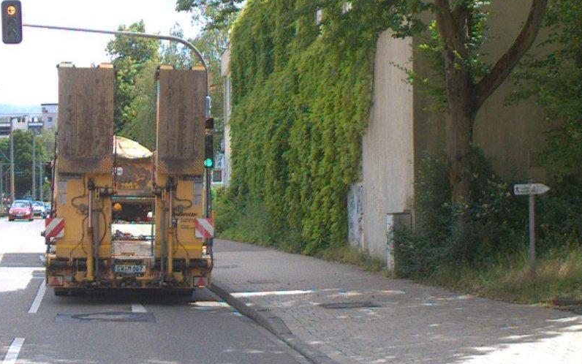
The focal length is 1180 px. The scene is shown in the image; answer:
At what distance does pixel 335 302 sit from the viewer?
16.9m

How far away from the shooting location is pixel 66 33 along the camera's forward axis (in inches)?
1166

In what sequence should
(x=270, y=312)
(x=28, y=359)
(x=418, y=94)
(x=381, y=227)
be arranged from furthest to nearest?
(x=381, y=227), (x=418, y=94), (x=270, y=312), (x=28, y=359)

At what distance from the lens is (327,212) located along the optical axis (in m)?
28.3

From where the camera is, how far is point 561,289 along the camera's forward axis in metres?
15.7

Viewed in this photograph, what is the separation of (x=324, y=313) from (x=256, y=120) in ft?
88.5

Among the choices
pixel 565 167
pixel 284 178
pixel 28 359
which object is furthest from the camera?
pixel 284 178

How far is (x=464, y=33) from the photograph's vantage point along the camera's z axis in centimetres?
1964

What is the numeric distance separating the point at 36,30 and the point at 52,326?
16.1 meters

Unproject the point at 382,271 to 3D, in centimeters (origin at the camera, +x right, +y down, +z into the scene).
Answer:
(171, 162, 2269)

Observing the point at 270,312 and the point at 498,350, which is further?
the point at 270,312

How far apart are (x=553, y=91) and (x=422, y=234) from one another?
310cm

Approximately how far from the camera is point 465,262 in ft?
62.5

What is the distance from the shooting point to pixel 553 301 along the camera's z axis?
603 inches

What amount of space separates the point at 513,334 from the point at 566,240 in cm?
666

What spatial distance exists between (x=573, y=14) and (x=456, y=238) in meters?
4.01

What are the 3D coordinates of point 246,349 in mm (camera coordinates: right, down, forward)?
(-491, 1727, 12806)

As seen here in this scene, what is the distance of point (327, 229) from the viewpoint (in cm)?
2879

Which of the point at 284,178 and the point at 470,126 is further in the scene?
the point at 284,178

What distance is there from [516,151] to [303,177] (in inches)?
384

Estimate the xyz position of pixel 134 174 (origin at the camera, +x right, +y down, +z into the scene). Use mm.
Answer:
(-3775, -176, 28370)

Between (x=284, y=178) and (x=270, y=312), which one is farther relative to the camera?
(x=284, y=178)

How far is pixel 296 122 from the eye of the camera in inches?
1309
